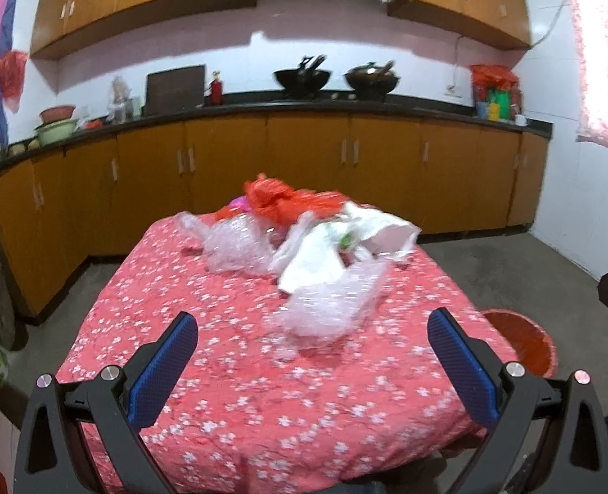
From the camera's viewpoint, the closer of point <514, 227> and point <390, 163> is point <390, 163>.
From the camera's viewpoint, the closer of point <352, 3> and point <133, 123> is point <133, 123>.
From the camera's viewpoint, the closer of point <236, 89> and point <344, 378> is point <344, 378>.
